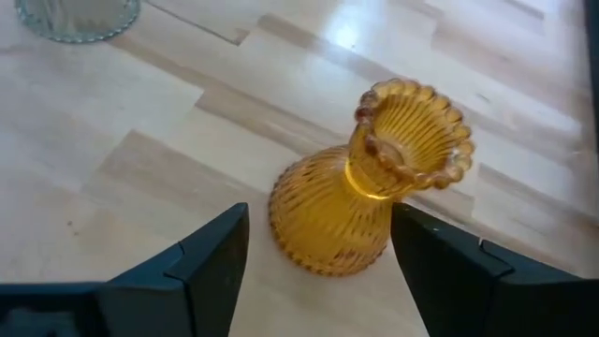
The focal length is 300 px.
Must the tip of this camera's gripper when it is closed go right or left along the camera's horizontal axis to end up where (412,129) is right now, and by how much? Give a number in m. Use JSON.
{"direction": "right", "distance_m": 0.028}

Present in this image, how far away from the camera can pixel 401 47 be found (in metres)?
0.243

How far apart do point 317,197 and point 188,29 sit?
16.0 centimetres

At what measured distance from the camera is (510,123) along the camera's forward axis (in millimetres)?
231

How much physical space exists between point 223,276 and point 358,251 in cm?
7.1

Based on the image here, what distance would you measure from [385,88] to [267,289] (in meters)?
0.108

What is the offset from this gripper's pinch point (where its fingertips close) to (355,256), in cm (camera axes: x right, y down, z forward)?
(1.4, 2.0, 2.5)

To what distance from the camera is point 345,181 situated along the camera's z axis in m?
0.111

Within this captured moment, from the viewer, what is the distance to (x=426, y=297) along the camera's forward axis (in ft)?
0.277

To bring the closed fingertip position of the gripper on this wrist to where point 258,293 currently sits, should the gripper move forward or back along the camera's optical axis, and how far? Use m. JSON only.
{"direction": "forward", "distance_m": 0.038}

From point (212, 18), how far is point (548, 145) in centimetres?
26.8

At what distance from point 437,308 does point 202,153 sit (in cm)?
13.8

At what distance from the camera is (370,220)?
0.389 feet

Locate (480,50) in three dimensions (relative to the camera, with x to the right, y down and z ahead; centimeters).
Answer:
(15.8, -10.2, 26.2)

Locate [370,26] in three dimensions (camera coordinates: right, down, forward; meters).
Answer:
(0.058, -0.115, 0.246)

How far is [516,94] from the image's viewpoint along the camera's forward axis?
246 mm

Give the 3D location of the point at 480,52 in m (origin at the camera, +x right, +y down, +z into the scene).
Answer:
(0.157, -0.099, 0.260)

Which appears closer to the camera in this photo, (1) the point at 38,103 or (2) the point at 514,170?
(1) the point at 38,103

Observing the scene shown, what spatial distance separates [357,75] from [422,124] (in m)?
0.130

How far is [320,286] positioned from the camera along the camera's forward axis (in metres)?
0.154

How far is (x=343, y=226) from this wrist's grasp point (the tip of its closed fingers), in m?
0.016

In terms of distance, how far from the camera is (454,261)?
0.236 feet

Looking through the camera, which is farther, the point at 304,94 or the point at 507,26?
the point at 507,26

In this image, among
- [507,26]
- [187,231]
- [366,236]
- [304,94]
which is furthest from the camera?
[507,26]

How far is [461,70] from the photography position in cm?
24.6

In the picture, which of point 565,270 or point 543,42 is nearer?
point 565,270

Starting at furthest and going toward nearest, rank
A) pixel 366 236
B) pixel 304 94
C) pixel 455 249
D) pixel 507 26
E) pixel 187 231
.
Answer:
1. pixel 507 26
2. pixel 304 94
3. pixel 187 231
4. pixel 366 236
5. pixel 455 249
